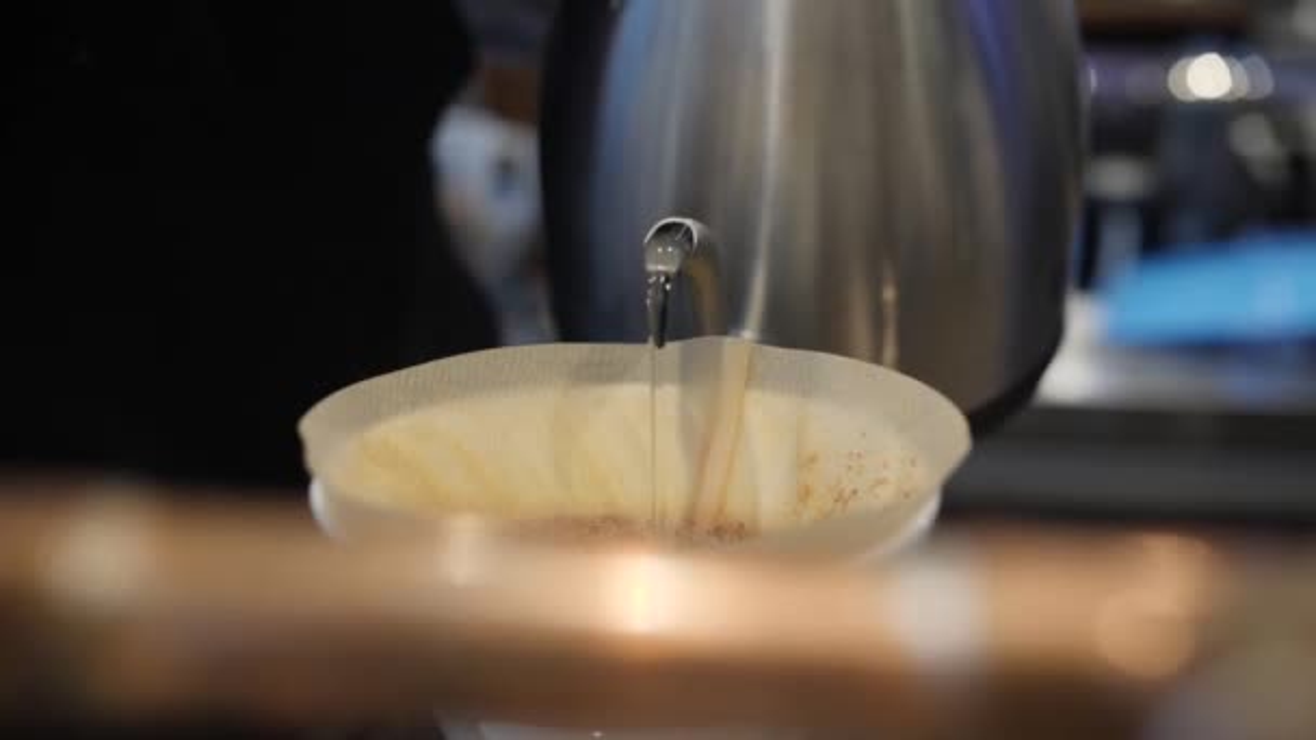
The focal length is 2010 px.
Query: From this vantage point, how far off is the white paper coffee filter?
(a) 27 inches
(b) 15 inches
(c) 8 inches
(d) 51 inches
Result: (b) 15 inches
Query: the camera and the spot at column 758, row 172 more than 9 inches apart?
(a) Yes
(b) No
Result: (a) Yes
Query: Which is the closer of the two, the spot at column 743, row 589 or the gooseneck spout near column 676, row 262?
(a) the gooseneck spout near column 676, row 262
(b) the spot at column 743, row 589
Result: (b) the spot at column 743, row 589
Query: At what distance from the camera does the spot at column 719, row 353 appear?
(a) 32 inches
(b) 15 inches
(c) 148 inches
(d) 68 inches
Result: (b) 15 inches
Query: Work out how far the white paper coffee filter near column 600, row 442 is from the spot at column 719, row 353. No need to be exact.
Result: 1 inch
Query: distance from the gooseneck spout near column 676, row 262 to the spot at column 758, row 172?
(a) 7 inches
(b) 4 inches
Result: (b) 4 inches
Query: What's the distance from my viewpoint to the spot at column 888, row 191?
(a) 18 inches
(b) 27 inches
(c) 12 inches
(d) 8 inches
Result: (a) 18 inches
